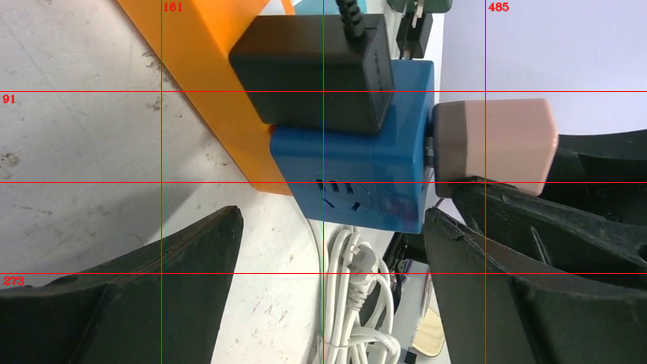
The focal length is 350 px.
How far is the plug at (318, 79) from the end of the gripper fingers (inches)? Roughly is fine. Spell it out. Two inches
